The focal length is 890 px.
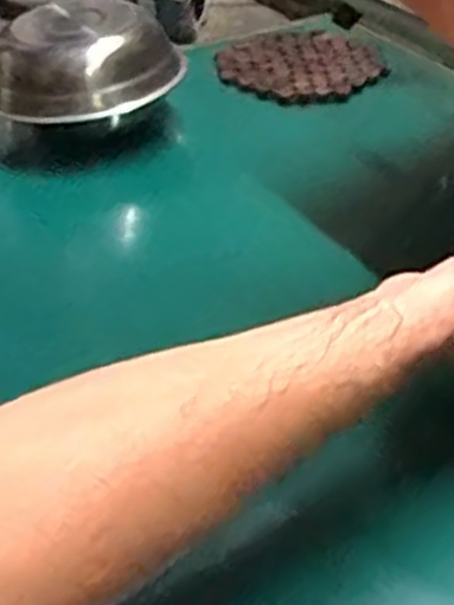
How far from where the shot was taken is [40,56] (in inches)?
31.20

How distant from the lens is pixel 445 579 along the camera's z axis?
1.519ft

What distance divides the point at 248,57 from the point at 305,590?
666 millimetres

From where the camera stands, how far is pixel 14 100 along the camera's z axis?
79.3 centimetres

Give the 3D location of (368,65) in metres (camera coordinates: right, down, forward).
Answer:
(0.154, -0.261, 0.951)

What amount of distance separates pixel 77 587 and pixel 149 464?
0.044 metres

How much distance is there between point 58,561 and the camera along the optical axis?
0.303m

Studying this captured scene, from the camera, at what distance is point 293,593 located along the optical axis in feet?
1.514

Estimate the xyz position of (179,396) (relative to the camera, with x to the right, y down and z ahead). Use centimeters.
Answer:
(-1.7, 3.4, 35.9)

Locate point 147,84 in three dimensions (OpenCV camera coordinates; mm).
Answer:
(-72, -197, 800)

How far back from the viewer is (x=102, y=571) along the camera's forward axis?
312mm

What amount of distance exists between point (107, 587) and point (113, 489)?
30 millimetres

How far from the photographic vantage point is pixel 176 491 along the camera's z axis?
33.2 cm

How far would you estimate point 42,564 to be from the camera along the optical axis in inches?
11.82

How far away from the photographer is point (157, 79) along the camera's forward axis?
0.803 meters
